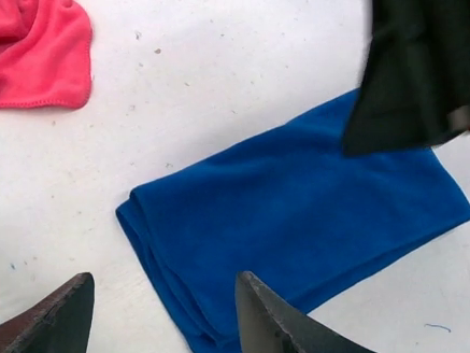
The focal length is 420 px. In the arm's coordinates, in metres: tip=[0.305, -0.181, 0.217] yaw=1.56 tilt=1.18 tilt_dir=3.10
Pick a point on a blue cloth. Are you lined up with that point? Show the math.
Blue cloth: at (287, 210)
Where the gripper would land if it went straight down: (157, 321)
Offset right in the picture ≈ 0.115 m
Offset up in the picture ≈ 0.097 m
Picture right, in the arm's axes = (cos(yaw), sin(yaw)) = (cos(1.56), sin(1.56)) = (0.011, 1.000)
Picture up, in the arm's axes = (-sin(yaw), cos(yaw)) = (-1.000, 0.011)
Move = offset right × picture right + offset up × picture up = 0.115 × (0.011, 1.000) + 0.097 × (-1.000, 0.011) = (-0.096, 0.116) m
Goal = tip + move = (0.305, -0.181) + (-0.096, 0.116) = (0.209, -0.065) m
Distance to move = √((-0.096)² + 0.116²) = 0.151 m
Lined up (within 0.02 m)? 0.151 ≥ 0.02, so no
